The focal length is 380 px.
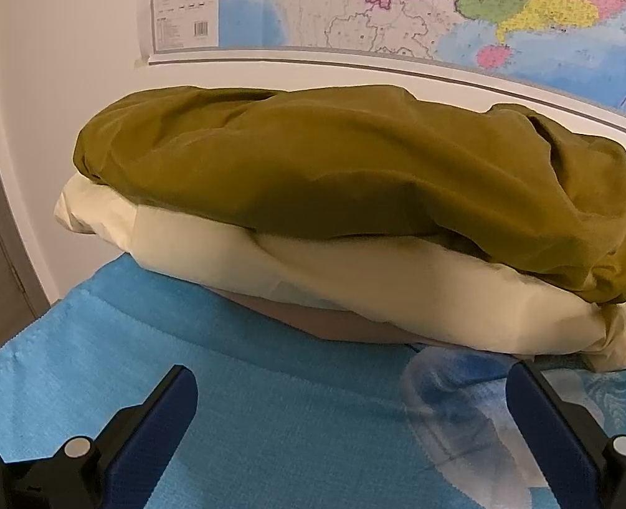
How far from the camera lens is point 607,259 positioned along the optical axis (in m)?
0.209

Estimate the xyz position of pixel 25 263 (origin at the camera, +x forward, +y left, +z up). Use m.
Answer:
(1.111, 1.049, -0.028)

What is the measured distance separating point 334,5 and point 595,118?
339 millimetres

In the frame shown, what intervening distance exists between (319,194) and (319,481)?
0.163 meters

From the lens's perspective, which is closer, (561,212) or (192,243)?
(561,212)

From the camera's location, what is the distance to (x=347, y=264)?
236mm

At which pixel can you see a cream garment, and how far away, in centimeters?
[361, 285], 23.4 centimeters

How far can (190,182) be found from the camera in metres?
0.245

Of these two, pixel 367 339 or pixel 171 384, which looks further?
pixel 367 339

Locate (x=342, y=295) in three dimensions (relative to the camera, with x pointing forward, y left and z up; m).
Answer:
(0.236, -0.018, -0.025)

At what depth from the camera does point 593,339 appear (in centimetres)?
22.6

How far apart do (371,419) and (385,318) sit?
2.53 inches

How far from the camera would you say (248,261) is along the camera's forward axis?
251 millimetres

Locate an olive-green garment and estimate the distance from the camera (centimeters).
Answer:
(361,185), 21.2 centimeters

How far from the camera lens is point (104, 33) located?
0.539 meters

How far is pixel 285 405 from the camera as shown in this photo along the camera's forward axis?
227mm

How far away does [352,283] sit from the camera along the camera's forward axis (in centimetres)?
23.5

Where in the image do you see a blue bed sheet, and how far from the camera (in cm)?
(286,485), 18.6 cm

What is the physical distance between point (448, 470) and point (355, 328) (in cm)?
11.5

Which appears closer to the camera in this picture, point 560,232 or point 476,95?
point 560,232
